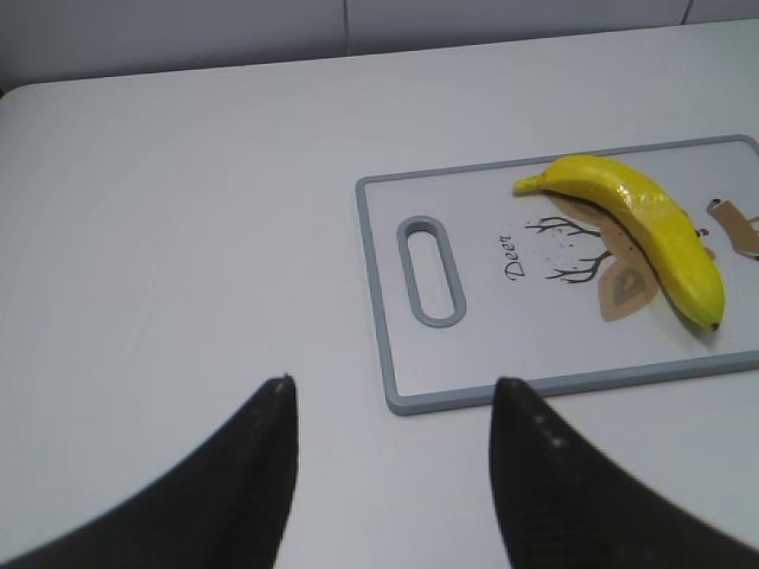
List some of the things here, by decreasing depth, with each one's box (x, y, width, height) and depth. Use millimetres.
- yellow banana: [514, 155, 211, 175]; 415 mm
- white cutting board: [357, 136, 402, 278]; 408 mm

